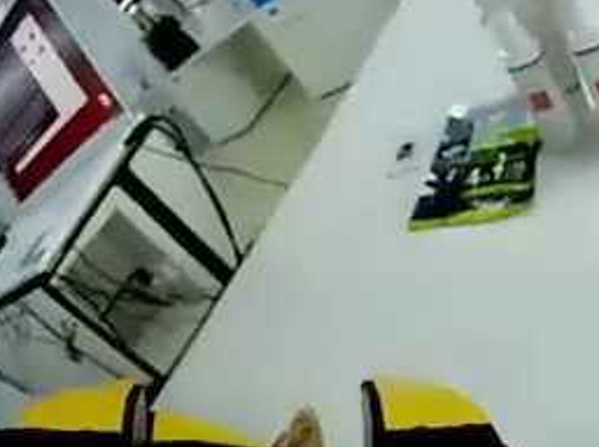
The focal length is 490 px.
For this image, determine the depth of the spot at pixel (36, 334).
1525 millimetres.
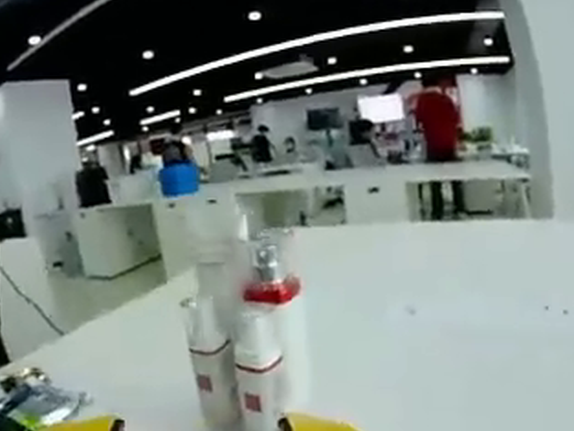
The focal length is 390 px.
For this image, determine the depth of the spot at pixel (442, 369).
349 millimetres.
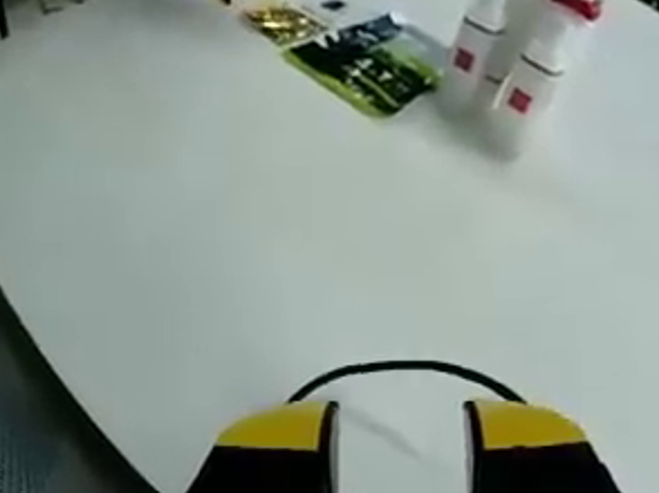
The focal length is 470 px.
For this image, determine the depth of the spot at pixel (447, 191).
298 millimetres.
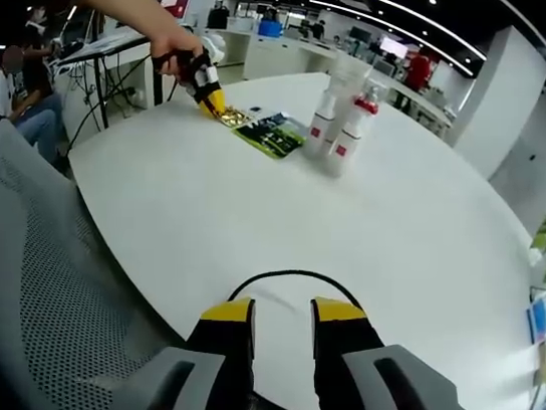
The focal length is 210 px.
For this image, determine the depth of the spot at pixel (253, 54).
2351 millimetres.
